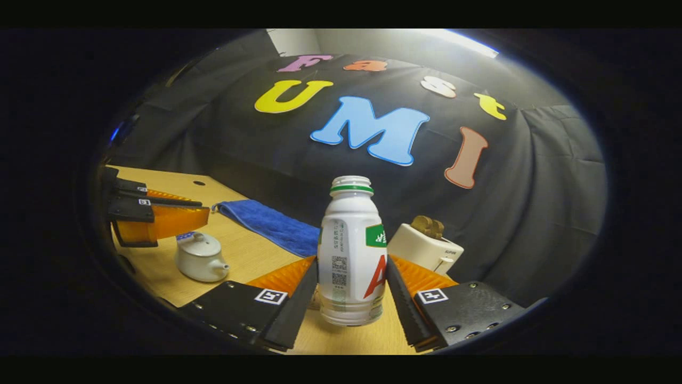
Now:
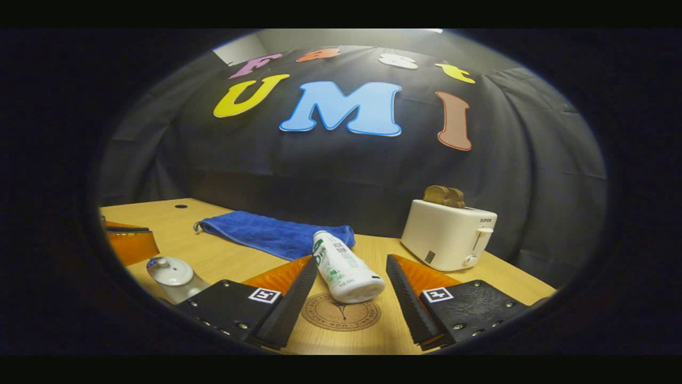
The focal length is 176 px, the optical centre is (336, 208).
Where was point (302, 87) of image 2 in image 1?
[341, 100]
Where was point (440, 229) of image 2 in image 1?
[412, 251]
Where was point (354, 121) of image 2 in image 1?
[376, 145]
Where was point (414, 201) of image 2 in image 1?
[402, 225]
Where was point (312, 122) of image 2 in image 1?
[339, 138]
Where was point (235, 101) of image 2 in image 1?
[277, 99]
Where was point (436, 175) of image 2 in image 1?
[430, 206]
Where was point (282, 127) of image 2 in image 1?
[313, 136]
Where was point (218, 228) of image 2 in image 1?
[233, 212]
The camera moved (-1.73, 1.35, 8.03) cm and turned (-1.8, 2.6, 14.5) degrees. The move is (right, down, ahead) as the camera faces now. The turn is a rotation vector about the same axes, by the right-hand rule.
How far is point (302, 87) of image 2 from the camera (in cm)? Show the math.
Same point in image 1: (341, 100)
Lens distortion: too large to triangulate
Depth ≈ 48.3 cm
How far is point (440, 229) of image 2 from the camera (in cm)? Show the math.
Same point in image 1: (412, 251)
Lens distortion: too large to triangulate
Depth ≈ 28.1 cm
